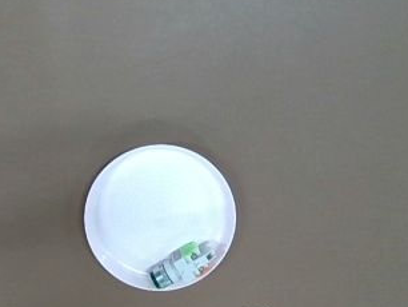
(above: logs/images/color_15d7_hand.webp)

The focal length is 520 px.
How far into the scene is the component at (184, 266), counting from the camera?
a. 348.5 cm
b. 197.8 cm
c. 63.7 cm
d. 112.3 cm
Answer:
c
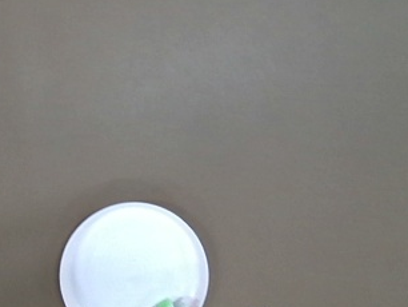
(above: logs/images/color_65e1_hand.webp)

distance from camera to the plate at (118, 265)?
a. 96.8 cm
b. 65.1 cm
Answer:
b
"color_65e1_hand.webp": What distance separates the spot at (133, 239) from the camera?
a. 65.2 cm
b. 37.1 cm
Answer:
a
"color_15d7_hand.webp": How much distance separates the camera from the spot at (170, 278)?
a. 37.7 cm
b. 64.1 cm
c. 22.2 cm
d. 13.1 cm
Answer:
b
